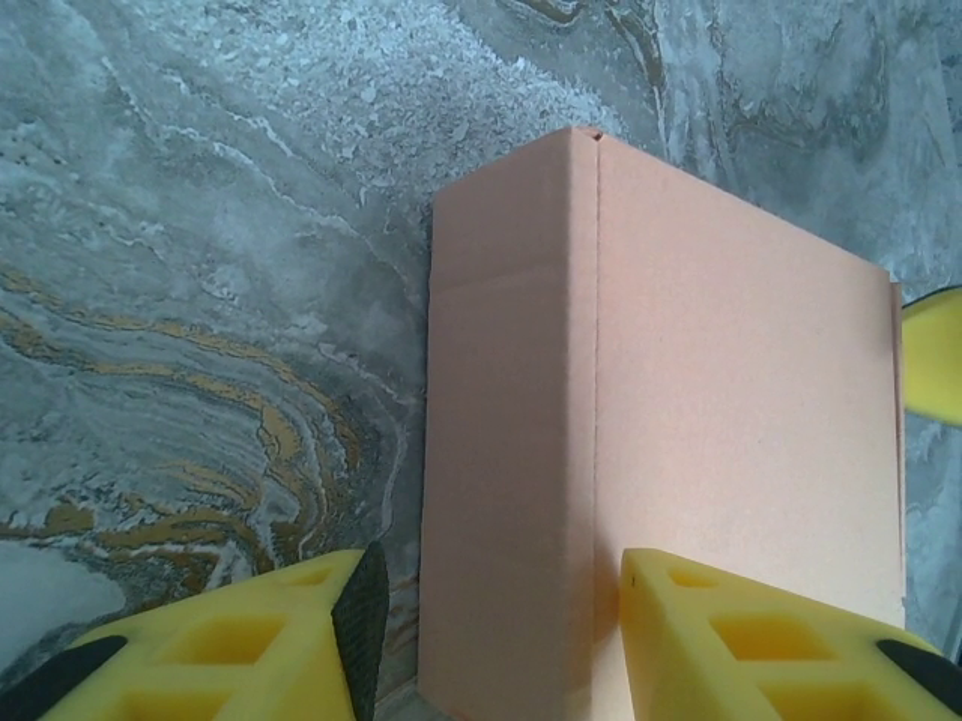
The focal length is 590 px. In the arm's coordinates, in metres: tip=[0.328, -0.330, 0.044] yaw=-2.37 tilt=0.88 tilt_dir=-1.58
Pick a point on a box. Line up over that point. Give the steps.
Box: at (663, 367)
Spot straight below the gripper: (496, 583)
Gap right in the image ≈ 0.027 m
Gap up in the image ≈ 0.035 m
Image right, in the arm's axes = (cos(yaw), sin(yaw)) = (cos(-2.37), sin(-2.37)) = (-0.717, -0.697)
Image up, in the arm's axes = (-sin(yaw), cos(yaw)) = (0.697, -0.717)
Move = gap right × image right + gap up × image up = 0.027 × (-0.717, -0.697) + 0.035 × (0.697, -0.717) = (0.005, -0.044) m
Goal = tip + move = (0.328, -0.330) + (0.005, -0.044) = (0.333, -0.374) m
Length of the move = √(0.005² + (-0.044)²) = 0.044 m
Lined up before the move (within 0.02 m)? 0.044 ≥ 0.02, so no
